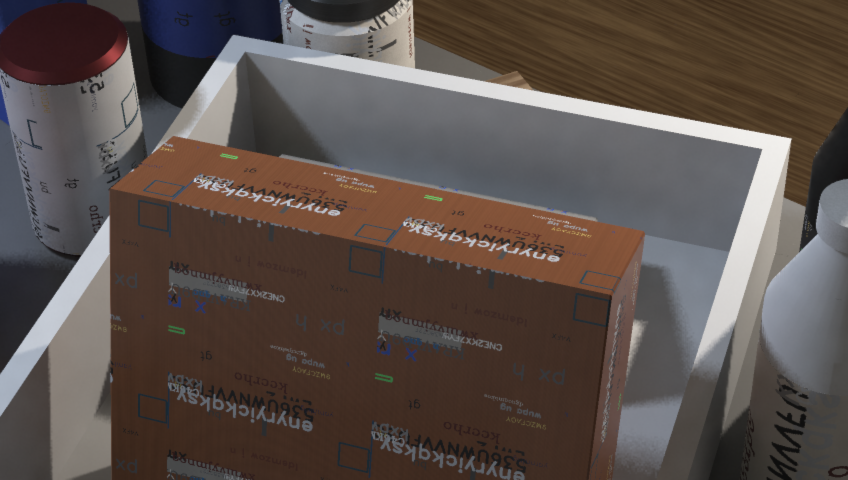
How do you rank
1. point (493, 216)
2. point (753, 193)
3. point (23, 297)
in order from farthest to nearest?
point (23, 297) → point (753, 193) → point (493, 216)

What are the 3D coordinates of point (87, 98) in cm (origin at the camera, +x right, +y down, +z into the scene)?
(-16.4, -6.9, 92.1)

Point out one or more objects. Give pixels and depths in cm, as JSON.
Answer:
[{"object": "can", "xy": [70, 117], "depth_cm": 92.5}]

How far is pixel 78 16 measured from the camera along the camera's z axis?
0.944 metres

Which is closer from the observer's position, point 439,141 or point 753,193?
point 753,193

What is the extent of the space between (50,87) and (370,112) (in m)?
0.175

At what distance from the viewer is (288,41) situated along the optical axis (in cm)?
101.3

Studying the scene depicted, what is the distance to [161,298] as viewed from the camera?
2.564 feet

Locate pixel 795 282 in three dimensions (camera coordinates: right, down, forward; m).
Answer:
(0.148, 0.017, 0.751)

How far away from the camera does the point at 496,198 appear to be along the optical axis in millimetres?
961

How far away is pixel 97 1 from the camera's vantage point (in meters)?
1.164

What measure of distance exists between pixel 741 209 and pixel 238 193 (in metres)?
0.301

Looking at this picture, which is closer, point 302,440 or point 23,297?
point 302,440

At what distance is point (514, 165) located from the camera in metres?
0.988

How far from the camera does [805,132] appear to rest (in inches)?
90.57

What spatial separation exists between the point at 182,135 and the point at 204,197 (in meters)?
0.187

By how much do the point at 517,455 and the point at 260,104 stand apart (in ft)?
1.088

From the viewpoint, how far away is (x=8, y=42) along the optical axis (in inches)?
36.59
